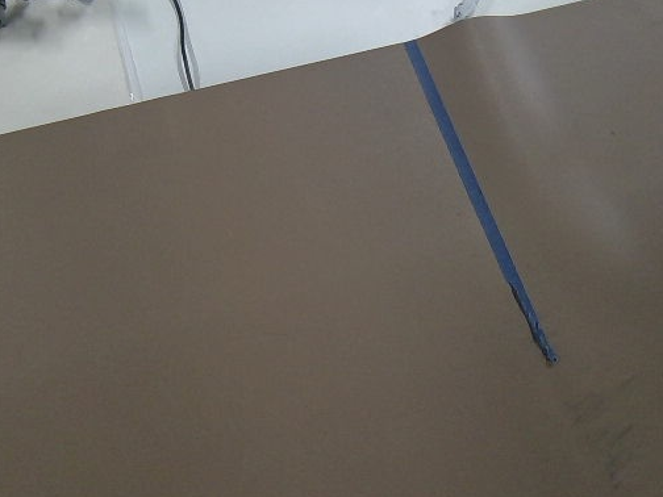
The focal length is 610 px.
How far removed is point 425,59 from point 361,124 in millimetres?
76

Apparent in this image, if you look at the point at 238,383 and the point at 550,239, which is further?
the point at 550,239

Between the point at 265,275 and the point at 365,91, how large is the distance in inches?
6.23

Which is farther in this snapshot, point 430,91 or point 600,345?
point 430,91

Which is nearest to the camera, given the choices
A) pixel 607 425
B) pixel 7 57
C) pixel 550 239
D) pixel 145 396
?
pixel 145 396

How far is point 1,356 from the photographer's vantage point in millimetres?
368

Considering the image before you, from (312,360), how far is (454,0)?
41.4 centimetres

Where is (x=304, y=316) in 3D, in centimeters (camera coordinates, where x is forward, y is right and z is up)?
(39.5, -1.7, -4.4)

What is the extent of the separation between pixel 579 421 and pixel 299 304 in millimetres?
191

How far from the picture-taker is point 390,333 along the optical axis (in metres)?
0.397

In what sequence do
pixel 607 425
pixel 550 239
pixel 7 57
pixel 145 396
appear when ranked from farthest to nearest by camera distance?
pixel 7 57 > pixel 550 239 > pixel 607 425 > pixel 145 396

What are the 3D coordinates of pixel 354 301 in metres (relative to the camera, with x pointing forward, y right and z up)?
(0.401, 0.015, -0.035)

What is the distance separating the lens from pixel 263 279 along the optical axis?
15.73 inches

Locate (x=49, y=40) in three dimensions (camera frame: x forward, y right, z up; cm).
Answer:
(54.9, -26.0, 19.2)

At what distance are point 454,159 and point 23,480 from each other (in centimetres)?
34.4

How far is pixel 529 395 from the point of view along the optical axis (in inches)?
15.56

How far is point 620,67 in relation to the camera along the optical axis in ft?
1.579

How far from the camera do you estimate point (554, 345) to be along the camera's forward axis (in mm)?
407

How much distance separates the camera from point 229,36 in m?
0.573

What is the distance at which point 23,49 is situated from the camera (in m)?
0.544

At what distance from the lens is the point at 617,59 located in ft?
1.585

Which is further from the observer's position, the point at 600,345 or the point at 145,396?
the point at 600,345

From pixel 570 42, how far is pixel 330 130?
0.682 feet
